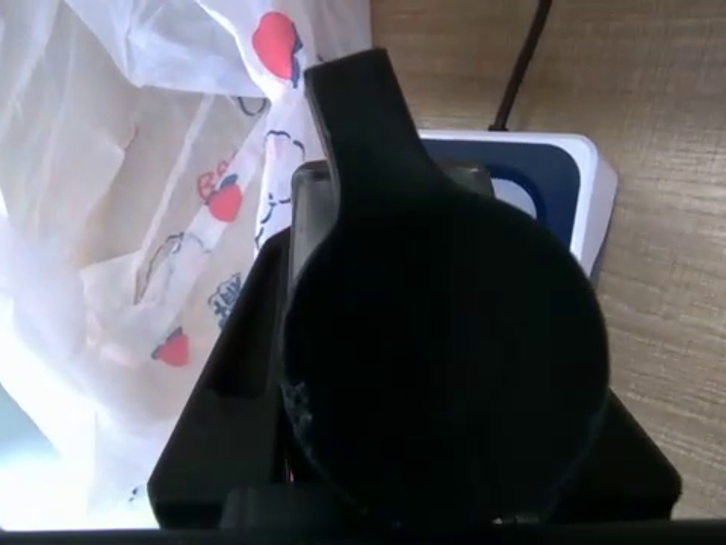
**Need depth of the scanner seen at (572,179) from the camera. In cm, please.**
14.9 centimetres

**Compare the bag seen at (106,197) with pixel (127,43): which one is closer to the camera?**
pixel (127,43)

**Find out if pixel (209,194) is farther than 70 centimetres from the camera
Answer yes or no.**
no

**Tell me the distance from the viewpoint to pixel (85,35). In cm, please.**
28.1 centimetres

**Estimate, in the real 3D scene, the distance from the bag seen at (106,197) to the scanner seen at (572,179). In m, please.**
0.327 metres

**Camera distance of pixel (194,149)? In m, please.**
0.317 metres

